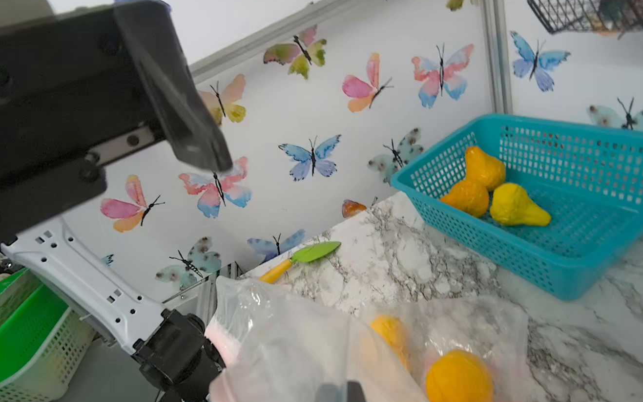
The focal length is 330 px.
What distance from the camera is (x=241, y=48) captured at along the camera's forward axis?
0.60m

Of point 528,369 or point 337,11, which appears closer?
point 528,369

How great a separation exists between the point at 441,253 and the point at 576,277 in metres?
0.22

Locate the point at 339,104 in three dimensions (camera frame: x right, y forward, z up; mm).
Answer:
(40, 719, 192)

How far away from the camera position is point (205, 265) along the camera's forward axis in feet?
2.57

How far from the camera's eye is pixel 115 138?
152 mm

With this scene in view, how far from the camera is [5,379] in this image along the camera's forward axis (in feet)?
1.90

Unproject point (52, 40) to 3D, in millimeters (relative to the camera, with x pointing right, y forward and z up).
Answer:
(-93, 118, 51)

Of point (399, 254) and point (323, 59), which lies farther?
point (323, 59)

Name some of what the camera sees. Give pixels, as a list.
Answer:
- teal basket [593, 248]

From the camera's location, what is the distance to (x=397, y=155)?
0.79 m

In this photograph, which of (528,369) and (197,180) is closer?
(528,369)

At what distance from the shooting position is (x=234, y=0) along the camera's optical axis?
61.0cm

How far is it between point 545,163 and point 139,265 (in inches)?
33.40

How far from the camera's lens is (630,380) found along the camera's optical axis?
0.32 meters

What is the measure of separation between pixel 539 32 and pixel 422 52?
215 millimetres

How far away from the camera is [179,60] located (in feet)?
0.38

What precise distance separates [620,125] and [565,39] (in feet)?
0.55
